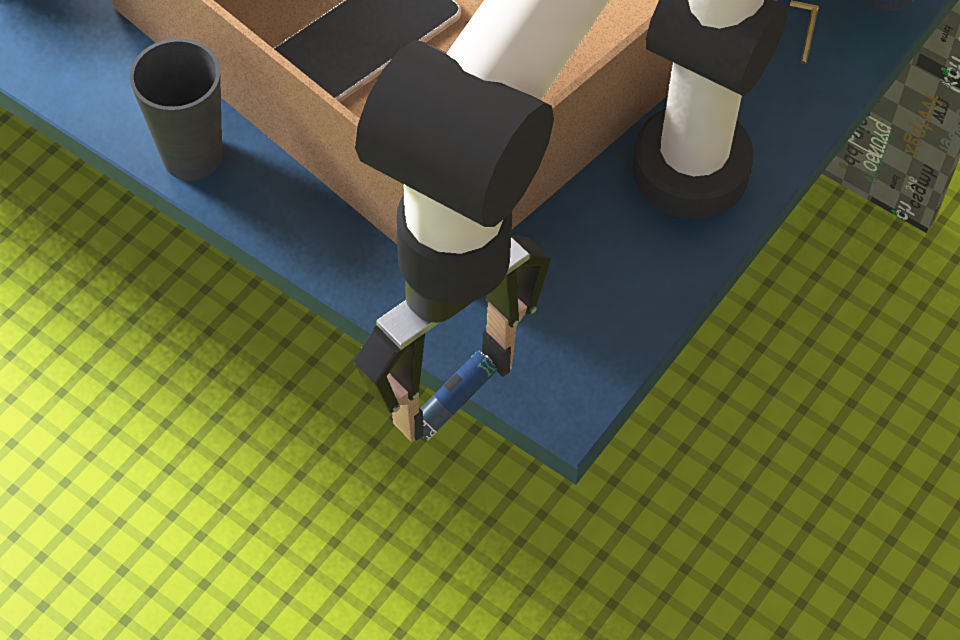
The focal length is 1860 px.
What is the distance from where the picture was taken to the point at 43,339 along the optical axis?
6.933 ft

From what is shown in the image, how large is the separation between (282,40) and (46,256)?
71.2 cm

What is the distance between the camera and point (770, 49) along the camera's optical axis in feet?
4.44

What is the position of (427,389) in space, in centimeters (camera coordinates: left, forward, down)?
(5.9, 208.4, 7.8)

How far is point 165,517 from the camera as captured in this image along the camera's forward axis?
2.00m

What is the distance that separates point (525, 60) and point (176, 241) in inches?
50.47

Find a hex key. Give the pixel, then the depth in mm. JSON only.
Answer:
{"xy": [810, 26], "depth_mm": 1577}

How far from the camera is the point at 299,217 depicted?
4.850 feet

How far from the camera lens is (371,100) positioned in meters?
0.95

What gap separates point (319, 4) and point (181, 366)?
635 mm

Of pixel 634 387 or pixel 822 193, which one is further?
pixel 822 193

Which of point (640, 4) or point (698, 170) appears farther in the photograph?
point (640, 4)

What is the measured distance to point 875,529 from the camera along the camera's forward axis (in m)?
2.00

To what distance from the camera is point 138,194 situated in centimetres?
151.7

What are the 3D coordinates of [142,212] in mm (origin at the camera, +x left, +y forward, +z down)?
(401, 2204, -128)

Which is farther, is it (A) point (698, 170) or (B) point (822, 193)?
(B) point (822, 193)

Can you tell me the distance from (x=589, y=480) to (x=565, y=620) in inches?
6.51

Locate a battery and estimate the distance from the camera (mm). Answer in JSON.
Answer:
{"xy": [456, 392], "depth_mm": 1188}

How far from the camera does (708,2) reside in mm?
1298
